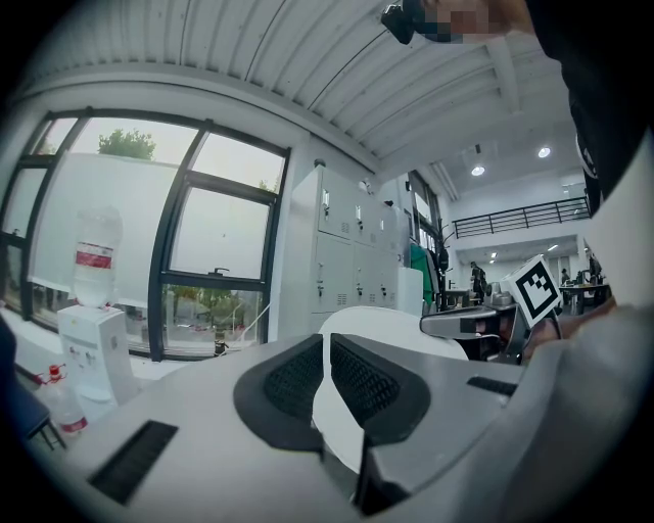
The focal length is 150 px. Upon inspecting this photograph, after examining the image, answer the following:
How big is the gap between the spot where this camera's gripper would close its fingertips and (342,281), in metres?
0.85

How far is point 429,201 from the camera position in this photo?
4.96 meters

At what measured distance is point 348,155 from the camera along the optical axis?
1.87 metres

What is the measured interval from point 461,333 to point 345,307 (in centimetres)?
81.8

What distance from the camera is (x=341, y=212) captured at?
1.00 meters

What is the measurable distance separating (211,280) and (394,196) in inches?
112.83

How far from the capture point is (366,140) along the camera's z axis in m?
1.81

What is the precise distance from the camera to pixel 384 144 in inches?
71.68

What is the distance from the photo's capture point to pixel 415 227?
356.7 cm

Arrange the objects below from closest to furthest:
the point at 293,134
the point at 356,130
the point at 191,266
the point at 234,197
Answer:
the point at 191,266 < the point at 234,197 < the point at 293,134 < the point at 356,130

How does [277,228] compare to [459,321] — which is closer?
[459,321]

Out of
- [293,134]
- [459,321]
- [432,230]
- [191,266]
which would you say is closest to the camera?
[459,321]

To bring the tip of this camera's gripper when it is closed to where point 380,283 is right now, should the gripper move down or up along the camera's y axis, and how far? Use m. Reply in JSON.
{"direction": "down", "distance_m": 0.145}

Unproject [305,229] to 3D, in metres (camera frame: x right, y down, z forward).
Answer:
(-0.131, -0.182, 0.937)

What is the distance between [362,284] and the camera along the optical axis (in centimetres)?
105.2

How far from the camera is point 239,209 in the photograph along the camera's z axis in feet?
4.27

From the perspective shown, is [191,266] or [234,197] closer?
[191,266]

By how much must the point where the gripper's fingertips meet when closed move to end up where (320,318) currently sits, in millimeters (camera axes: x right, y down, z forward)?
(-41, 281, 720)

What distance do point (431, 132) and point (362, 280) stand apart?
2.06 m

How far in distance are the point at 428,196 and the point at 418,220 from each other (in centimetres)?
234.5

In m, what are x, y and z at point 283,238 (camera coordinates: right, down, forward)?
(-0.383, -0.181, 1.351)

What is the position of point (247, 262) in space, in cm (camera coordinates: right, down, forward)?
(-71.8, 3.1, 132.5)

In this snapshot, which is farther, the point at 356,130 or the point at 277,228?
the point at 356,130

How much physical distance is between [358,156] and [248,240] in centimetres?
175.6

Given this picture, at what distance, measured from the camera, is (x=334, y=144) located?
1671mm

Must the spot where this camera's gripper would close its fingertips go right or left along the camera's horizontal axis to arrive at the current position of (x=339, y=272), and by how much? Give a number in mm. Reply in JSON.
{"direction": "right", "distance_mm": 75}

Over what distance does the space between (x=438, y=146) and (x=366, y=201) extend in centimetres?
136.7
